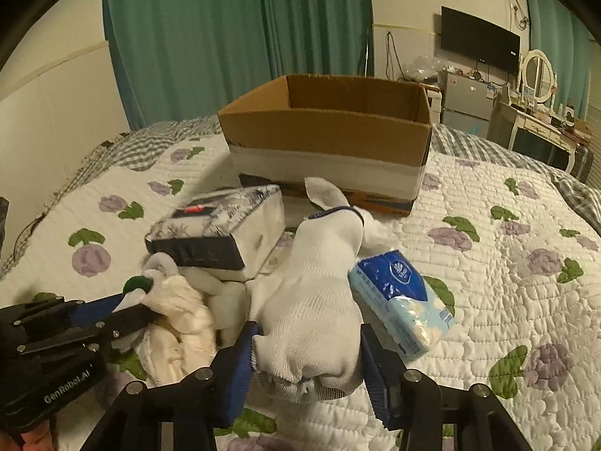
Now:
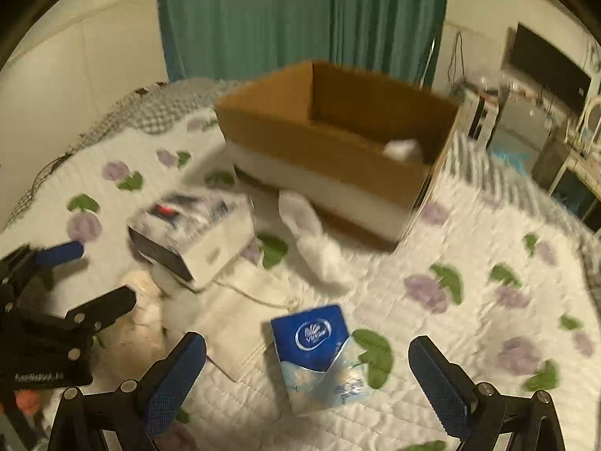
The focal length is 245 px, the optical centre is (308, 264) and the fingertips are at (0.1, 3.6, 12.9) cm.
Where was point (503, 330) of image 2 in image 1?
[521, 250]
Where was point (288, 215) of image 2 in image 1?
[315, 197]
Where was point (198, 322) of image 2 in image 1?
[255, 309]
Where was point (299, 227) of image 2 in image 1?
[328, 205]
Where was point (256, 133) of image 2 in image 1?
[264, 130]
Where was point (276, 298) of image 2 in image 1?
[333, 263]
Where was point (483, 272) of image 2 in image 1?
[485, 215]
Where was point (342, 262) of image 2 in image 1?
[379, 224]
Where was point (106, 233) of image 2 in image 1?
[115, 262]
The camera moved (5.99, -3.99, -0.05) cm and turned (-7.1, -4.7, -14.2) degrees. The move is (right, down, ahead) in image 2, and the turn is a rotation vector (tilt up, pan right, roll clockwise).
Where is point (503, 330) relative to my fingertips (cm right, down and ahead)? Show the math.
Same point in image 1: (521, 250)
Lens distortion: too large to triangulate
Depth by eye ≈ 16.6 cm
Right of the camera ≈ 18.1 cm
Down from the camera ≈ 6.1 cm
From the fingertips = (right, down, depth) - fingertips = (18.1, 6.1, 16.6) - (0.1, 3.6, 12.9) = (18.0, 2.5, 3.7) cm
If I closed now, would that point be between the fingertips? no
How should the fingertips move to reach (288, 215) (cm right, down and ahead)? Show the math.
Same point in image 1: (315, 197)
Lens distortion: small
Without the rotation = (315, 197) rotated by (7.1, 4.7, 14.2) degrees = (357, 169)
Disparity in x = 357 - 288 = 69 px
Pixels from centre = 357 - 308 = 49 px
Depth = (focal length × move right - pixels from centre × move ahead) / disparity = (245 × 5.99 - 49 × (-0.05)) / 69 = (1467.55 - (-2.45)) / 69 = 1470 / 69 = 21.3 cm
Right of the camera = (x - centre x) × depth / focal length = (288 - 308) × 21.3 / 245 = -1.7 cm
Down from the camera = (y - centre y) × depth / focal length = (215 - 264) × 21.3 / 245 = -4.3 cm
From the fingertips = (right, down, depth) - fingertips = (-1.7, -4.3, 21.3) - (0.1, 3.6, 12.9) = (-1.8, -7.9, 8.4) cm
If I closed now, would that point be between the fingertips? no
